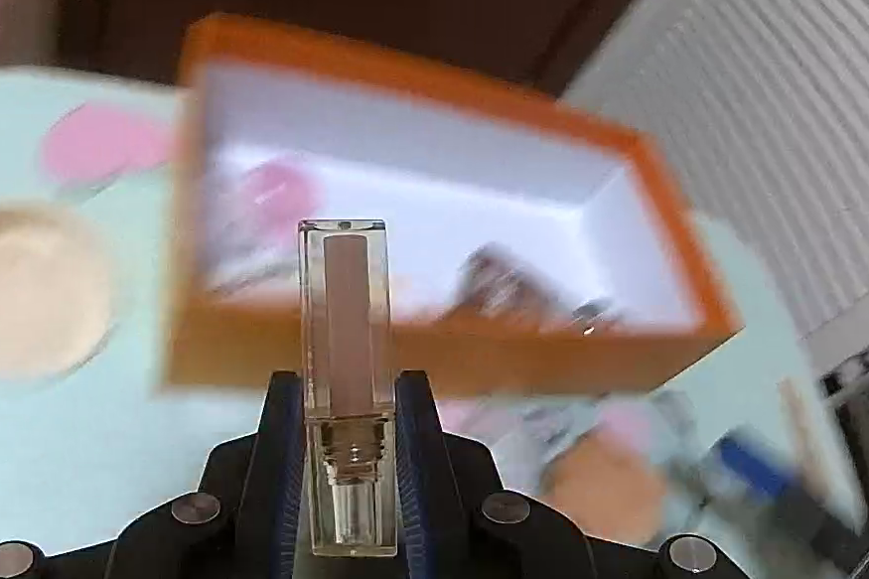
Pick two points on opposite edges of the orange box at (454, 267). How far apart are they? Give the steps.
Real span ~ 13.4 cm
Endpoints: (449, 395), (463, 72)
Span in the image = sqrt((463 - 449)**2 + (395 - 72)**2) = 323 px
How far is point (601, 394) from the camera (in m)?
0.27
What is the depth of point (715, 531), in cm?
24.2
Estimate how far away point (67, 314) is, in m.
0.21
